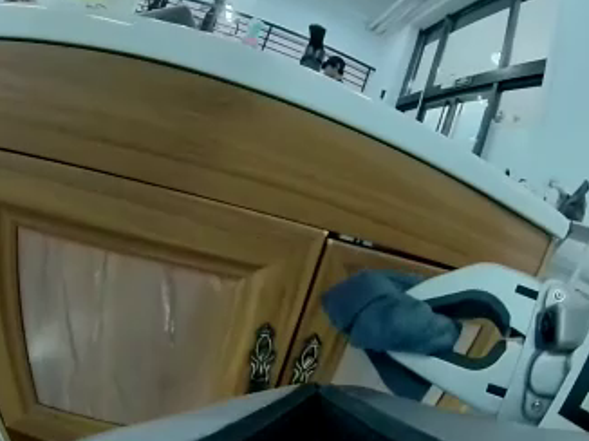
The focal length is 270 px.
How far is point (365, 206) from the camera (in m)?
0.19
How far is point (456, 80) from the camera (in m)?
3.62
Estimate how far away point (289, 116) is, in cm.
16.1
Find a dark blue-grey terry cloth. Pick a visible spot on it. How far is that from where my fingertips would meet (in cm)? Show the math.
Where the fingertips would meet: at (332, 373), depth ≈ 11.0 cm
Dark blue-grey terry cloth: at (373, 308), depth ≈ 17.9 cm
Forward = object depth - fingertip depth = 17.9 - 11.0 = 6.9 cm
Right of the fingertips ≈ 3.2 cm
Down from the fingertips ≈ -1.3 cm
Distance = sqrt(forward^2 + right^2 + down^2) = sqrt(6.9^2 + 3.2^2 + (-1.3)^2) = 7.7 cm
